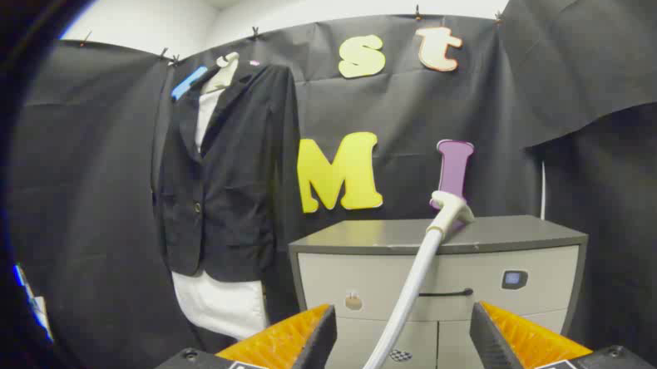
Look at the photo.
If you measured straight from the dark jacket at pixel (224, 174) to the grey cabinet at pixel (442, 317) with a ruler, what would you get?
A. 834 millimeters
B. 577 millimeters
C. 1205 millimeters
B
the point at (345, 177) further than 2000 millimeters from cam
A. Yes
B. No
B
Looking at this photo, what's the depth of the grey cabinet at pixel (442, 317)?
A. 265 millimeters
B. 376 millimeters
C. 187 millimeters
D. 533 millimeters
B
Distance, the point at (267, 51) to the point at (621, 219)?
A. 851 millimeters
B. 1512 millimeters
B
